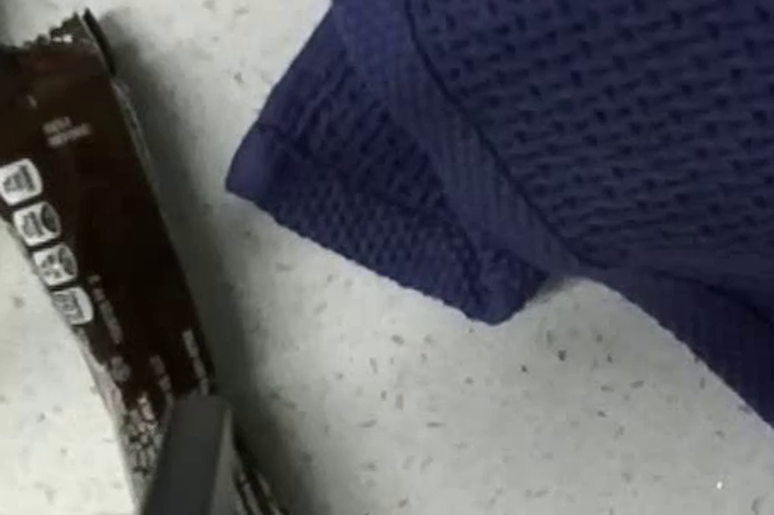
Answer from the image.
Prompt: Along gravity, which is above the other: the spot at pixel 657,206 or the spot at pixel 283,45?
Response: the spot at pixel 657,206

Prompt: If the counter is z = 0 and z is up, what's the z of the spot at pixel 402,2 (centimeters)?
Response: about 3.8 cm

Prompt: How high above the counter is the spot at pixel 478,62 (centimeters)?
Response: about 4.6 cm

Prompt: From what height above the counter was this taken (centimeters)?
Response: about 25.5 cm

